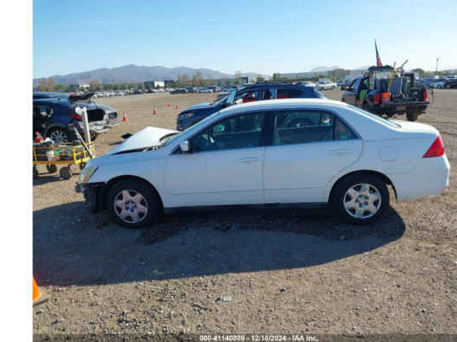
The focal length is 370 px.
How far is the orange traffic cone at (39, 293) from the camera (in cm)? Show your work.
Endpoints: (33, 276), (33, 306)
Actual size ≈ 29.2 cm
Apparent size = 306 − 276 = 30 px
Distance from the camera = focal length × actual size / apparent size = 370 × 29.2 / 30 = 360.1 cm
